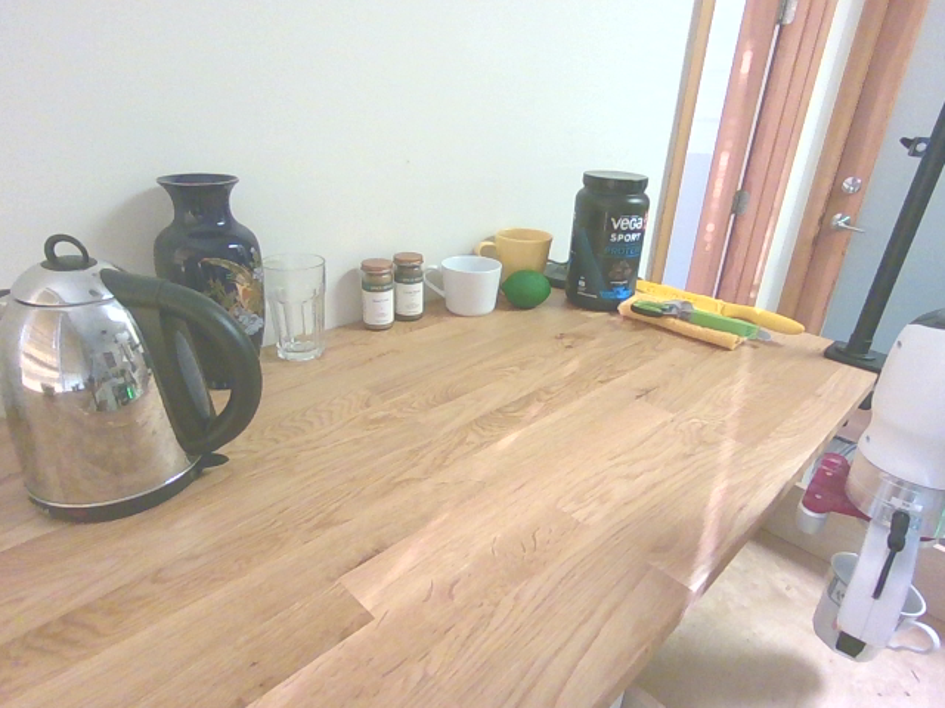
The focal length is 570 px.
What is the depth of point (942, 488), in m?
0.43
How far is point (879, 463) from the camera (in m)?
0.46
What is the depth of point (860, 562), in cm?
44.1
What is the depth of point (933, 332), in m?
0.41
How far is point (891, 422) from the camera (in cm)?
44.5
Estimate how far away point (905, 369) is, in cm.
43.1
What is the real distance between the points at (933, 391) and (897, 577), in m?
0.14
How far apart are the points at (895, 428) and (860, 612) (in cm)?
14.6
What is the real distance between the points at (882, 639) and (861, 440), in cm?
15.5
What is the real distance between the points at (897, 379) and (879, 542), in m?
0.13
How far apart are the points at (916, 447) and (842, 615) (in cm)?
14.5
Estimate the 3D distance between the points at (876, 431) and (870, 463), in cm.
2.8
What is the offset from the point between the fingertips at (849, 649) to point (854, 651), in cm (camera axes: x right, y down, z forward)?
-0.3, -0.5, -1.2
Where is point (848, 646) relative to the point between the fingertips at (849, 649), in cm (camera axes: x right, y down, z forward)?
-0.8, -0.8, -1.0
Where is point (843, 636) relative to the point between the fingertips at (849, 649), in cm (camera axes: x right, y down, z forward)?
-1.4, -1.9, -1.2
